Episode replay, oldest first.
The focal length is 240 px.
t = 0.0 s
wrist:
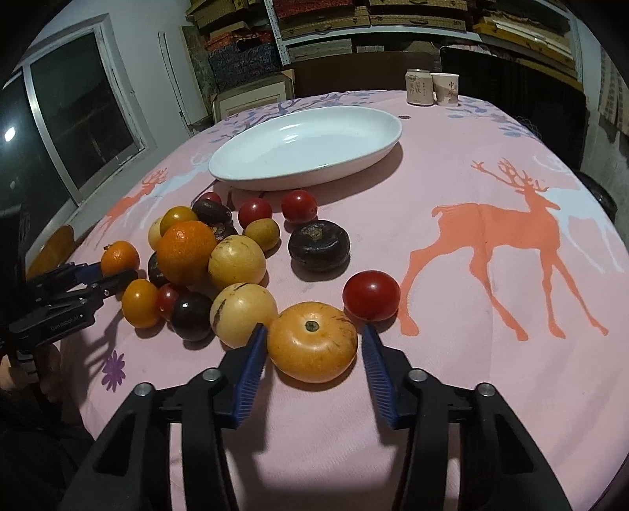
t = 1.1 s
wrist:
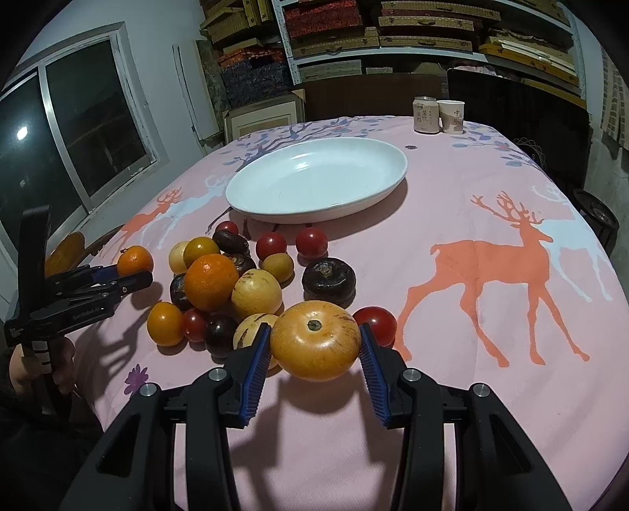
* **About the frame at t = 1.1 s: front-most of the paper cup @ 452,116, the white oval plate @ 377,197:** the white oval plate
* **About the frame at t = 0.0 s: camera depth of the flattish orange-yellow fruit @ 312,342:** 11 centimetres
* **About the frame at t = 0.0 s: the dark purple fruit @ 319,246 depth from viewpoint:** 15 centimetres
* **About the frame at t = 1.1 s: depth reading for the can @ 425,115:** 44 centimetres
